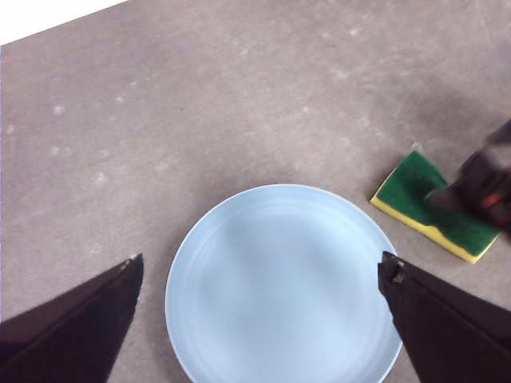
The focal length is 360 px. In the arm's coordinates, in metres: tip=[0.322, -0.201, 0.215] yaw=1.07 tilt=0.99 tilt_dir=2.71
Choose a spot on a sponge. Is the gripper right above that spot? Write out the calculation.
Sponge: at (467, 237)
Where the gripper would land: (286, 369)
Offset right in the picture ≈ 0.167 m
Offset up in the picture ≈ 0.103 m
Picture right, in the arm's axes = (cos(yaw), sin(yaw)) = (cos(1.07), sin(1.07)) = (0.480, 0.877)
Picture up, in the arm's axes = (-sin(yaw), cos(yaw)) = (-0.877, 0.480)
Move = offset right * picture right + offset up * picture up = 0.167 * (0.480, 0.877) + 0.103 * (-0.877, 0.480) = (-0.010, 0.196) m
Target = tip + move = (0.322, -0.201) + (-0.010, 0.196) = (0.312, -0.005) m
Distance to move = sqrt((-0.010)^2 + 0.196^2) = 0.196 m
Lined up (within 0.02 m)? 0.196 >= 0.02, so no
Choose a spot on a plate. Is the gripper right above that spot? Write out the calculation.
Plate: at (274, 299)
Where the gripper would land: (286, 369)
Offset right in the picture ≈ -0.008 m
Offset up in the picture ≈ 0.055 m
Picture right, in the arm's axes = (cos(yaw), sin(yaw)) = (cos(1.07), sin(1.07)) = (0.480, 0.877)
Picture up, in the arm's axes = (-sin(yaw), cos(yaw)) = (-0.877, 0.480)
Move = offset right * picture right + offset up * picture up = -0.008 * (0.480, 0.877) + 0.055 * (-0.877, 0.480) = (-0.052, 0.019) m
Target = tip + move = (0.322, -0.201) + (-0.052, 0.019) = (0.270, -0.182) m
Distance to move = sqrt((-0.052)^2 + 0.019^2) = 0.055 m
Lined up (within 0.02 m)? 0.055 >= 0.02, so no
